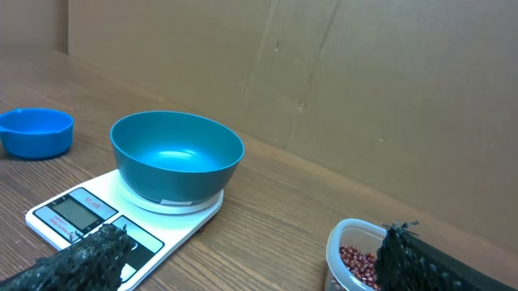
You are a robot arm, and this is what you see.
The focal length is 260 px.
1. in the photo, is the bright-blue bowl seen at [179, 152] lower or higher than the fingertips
In the photo, the bright-blue bowl seen at [179, 152] appears higher than the fingertips.
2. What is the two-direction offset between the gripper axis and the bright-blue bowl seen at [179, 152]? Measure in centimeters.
The gripper should go 12.4 cm to the left and 11.2 cm down.
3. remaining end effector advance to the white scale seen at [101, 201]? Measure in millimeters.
Estimated 183 mm.
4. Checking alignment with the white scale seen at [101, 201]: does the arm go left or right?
Left, as far as I can tell.
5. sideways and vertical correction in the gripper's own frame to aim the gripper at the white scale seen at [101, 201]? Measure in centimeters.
The sideways and vertical offset from the gripper's axis to the white scale seen at [101, 201] is 18.8 cm to the left and 12.2 cm down.
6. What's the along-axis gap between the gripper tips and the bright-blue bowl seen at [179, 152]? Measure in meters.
I'd say 0.298 m.
